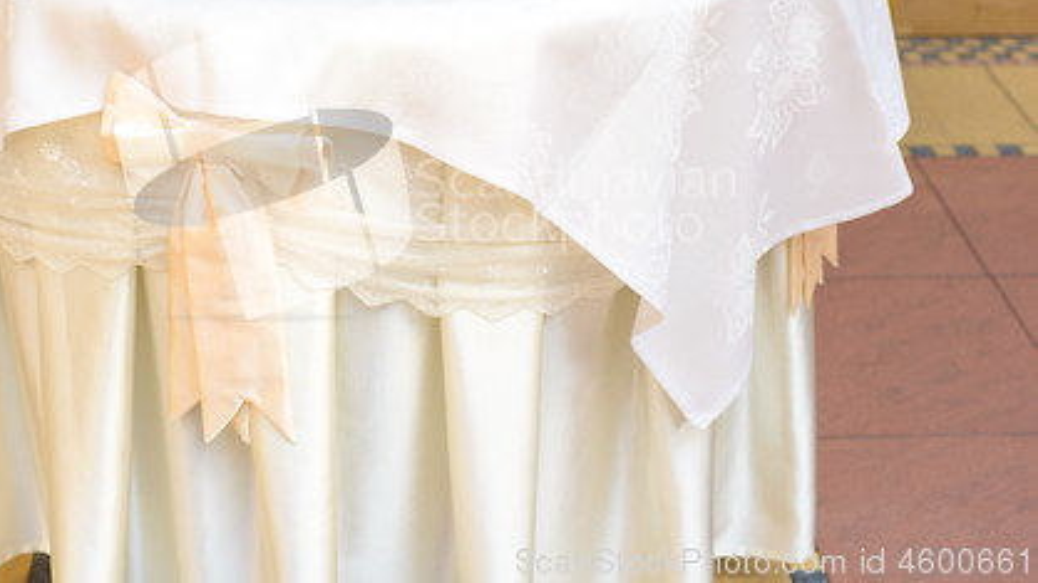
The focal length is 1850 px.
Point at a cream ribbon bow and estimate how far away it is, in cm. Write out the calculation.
Position in the image: (217, 251)
Edge pixels: (137, 83), (247, 440)
Apparent span = √((247 − 137)² + (440 − 83)²) = 374 px
Real span ≈ 33.0 cm
Distance from the camera = focal length × real span / apparent span = 1850 × 33.0 / 374 = 163.2 cm
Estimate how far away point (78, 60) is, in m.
1.595
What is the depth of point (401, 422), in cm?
176.7
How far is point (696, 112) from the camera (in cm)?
162.7
